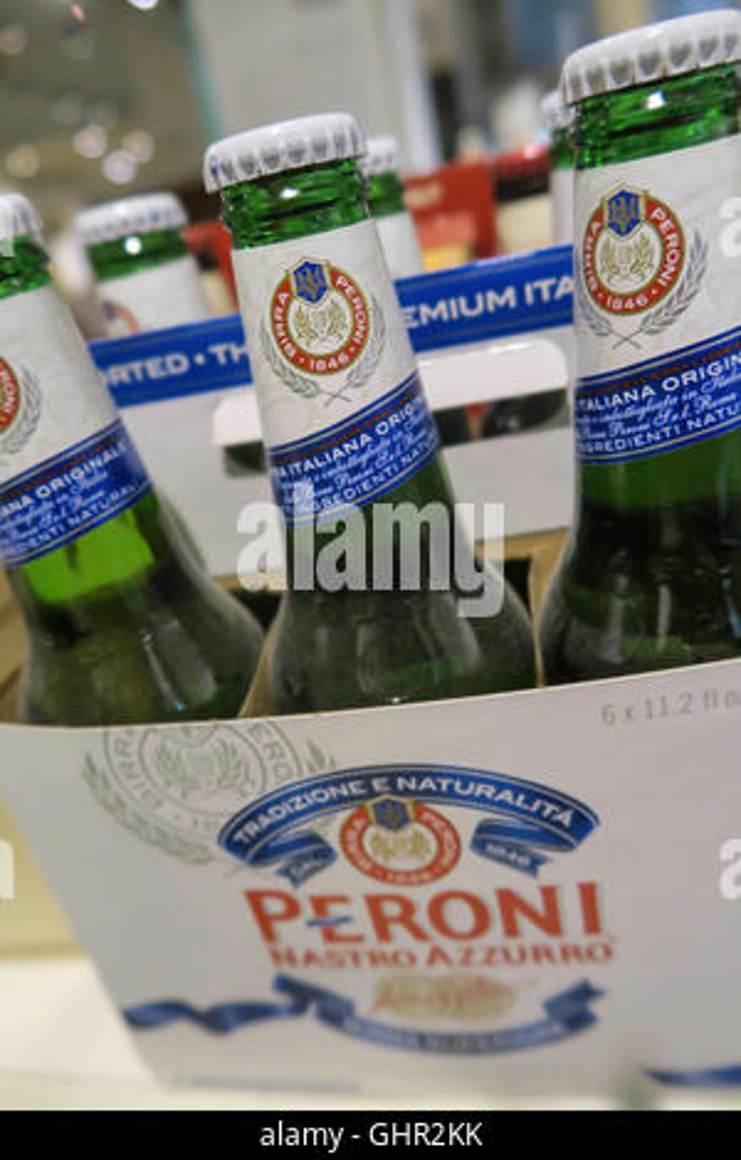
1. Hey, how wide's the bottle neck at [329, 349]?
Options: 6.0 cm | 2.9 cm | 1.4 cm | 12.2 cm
2.9 cm
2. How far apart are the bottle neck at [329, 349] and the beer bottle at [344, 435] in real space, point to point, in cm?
1.6 cm.
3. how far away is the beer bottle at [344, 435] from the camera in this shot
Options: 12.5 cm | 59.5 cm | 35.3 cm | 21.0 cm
21.0 cm
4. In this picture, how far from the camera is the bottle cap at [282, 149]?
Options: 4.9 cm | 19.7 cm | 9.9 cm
19.7 cm
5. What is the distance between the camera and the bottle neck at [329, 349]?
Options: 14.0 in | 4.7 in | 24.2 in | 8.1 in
8.1 in
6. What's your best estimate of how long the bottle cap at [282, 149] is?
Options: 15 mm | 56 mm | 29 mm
29 mm
